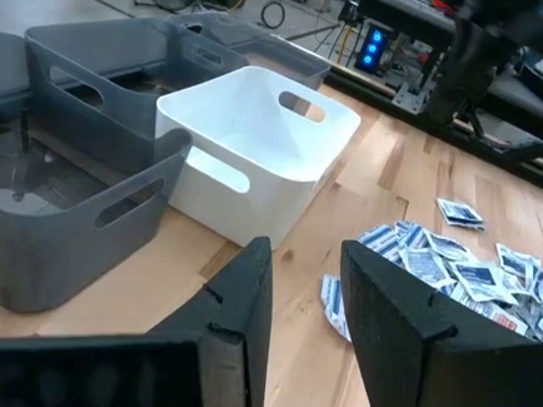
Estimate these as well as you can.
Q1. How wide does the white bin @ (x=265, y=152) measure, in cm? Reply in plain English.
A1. 13.9 cm, roughly.

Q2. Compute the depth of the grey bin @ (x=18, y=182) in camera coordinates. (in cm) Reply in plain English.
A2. Approximately 33.6 cm.

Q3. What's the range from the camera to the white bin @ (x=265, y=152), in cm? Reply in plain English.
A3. Roughly 47.8 cm.

